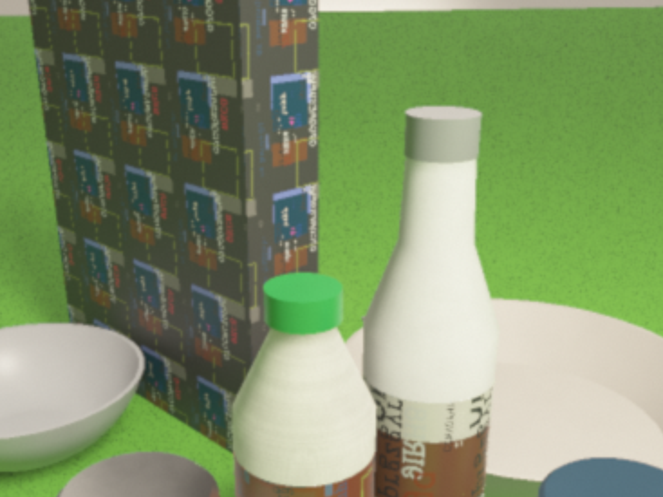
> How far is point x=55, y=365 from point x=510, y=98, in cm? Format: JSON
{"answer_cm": 147}
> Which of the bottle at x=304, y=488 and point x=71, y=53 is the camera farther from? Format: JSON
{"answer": "point x=71, y=53"}
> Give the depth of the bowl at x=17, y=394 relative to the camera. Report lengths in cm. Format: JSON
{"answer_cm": 56}
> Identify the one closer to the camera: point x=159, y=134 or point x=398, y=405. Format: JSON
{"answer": "point x=398, y=405"}
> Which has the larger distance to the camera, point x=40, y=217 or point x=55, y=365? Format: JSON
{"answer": "point x=40, y=217"}
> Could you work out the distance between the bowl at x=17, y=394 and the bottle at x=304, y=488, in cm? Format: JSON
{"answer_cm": 33}
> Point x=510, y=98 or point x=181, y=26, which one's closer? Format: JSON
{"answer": "point x=181, y=26"}
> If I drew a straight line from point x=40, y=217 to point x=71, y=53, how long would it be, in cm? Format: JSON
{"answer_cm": 50}
